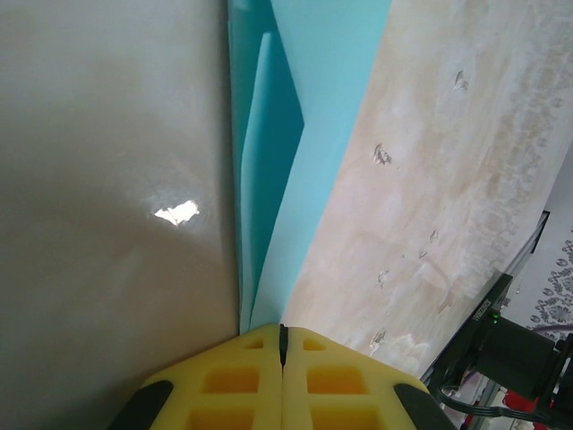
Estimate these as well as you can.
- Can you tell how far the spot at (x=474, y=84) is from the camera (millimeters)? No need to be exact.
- Around 139 millimeters
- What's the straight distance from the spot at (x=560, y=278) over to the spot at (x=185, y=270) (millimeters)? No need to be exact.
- Around 693 millimeters
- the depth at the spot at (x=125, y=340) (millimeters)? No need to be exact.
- Around 62 millimeters
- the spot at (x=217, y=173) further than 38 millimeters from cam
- Yes
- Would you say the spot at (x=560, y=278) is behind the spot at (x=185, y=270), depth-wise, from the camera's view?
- Yes
